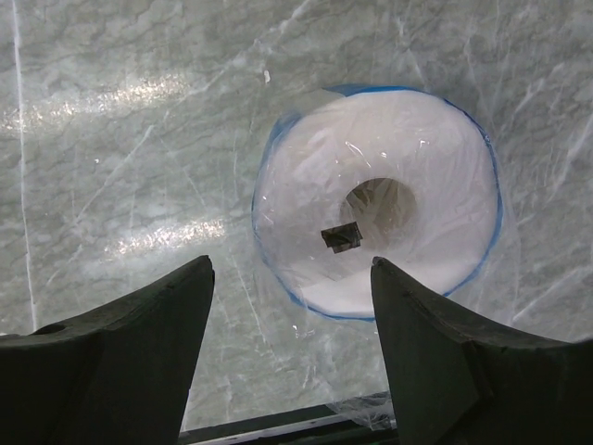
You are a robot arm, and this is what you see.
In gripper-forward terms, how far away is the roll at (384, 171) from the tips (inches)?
1.2 in

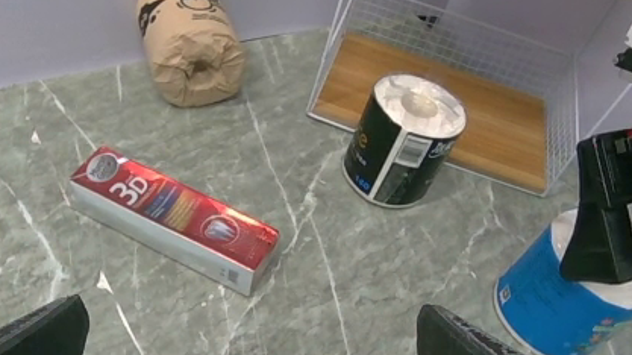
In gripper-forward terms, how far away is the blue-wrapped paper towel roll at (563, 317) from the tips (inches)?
7.9 in

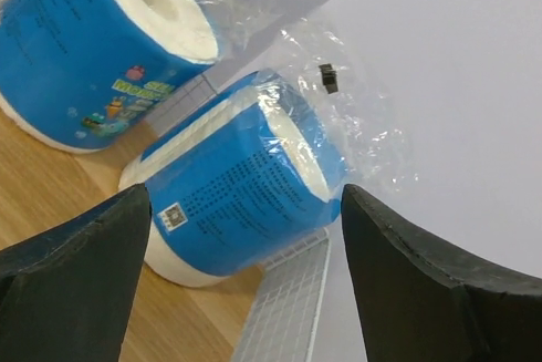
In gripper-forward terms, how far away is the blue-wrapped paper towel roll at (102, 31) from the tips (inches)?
4.0 in

